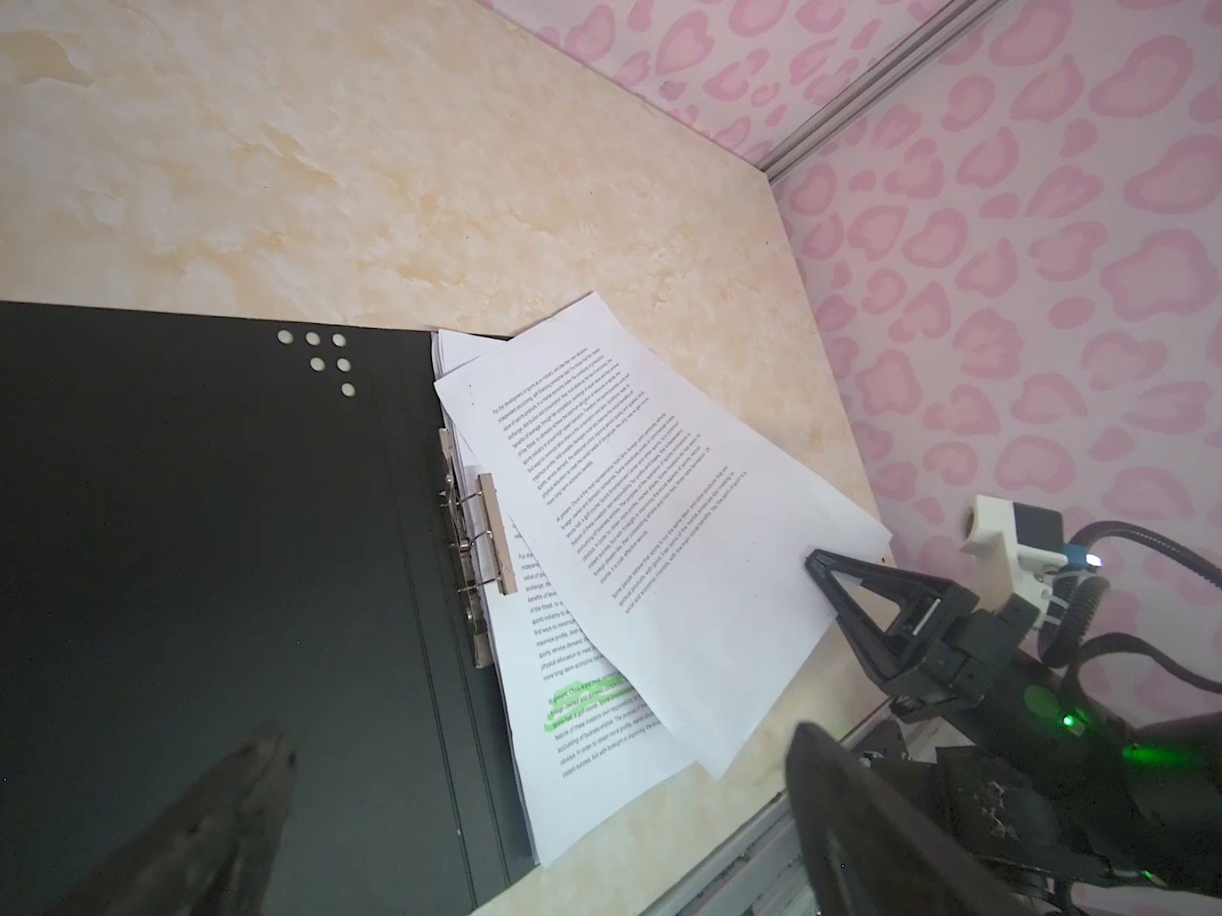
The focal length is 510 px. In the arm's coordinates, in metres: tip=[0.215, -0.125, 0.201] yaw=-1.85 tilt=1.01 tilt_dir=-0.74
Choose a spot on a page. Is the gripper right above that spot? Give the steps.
Page: pixel (669, 514)
Going straight down, the gripper lands at: (290, 719)
Gap right in the picture ~ 0.261 m
Gap up in the picture ~ 0.134 m
Picture right, in the arm's axes = (cos(yaw), sin(yaw)) = (cos(-1.85), sin(-1.85)) = (-0.276, -0.961)
Picture up, in the arm's axes = (-sin(yaw), cos(yaw)) = (0.961, -0.276)
Move = gap right * picture right + gap up * picture up = 0.261 * (-0.276, -0.961) + 0.134 * (0.961, -0.276) = (0.057, -0.288) m
Goal = tip + move = (0.215, -0.125) + (0.057, -0.288) = (0.272, -0.413) m
Distance to move = sqrt(0.057**2 + (-0.288)**2) = 0.294 m
Lined up (within 0.02 m)? 0.294 >= 0.02, so no
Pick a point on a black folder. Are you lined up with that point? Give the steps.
Black folder: pixel (134, 530)
Going straight down, the gripper lands at: (290, 719)
Gap right in the picture ~ -0.076 m
Gap up in the picture ~ 0.072 m
Picture right, in the arm's axes = (cos(yaw), sin(yaw)) = (cos(-1.85), sin(-1.85)) = (-0.276, -0.961)
Picture up, in the arm's axes = (-sin(yaw), cos(yaw)) = (0.961, -0.276)
Move = gap right * picture right + gap up * picture up = -0.076 * (-0.276, -0.961) + 0.072 * (0.961, -0.276) = (0.090, 0.053) m
Goal = tip + move = (0.215, -0.125) + (0.090, 0.053) = (0.305, -0.072) m
Distance to move = sqrt(0.090**2 + 0.053**2) = 0.104 m
Lined up (within 0.02 m)? 0.104 >= 0.02, so no
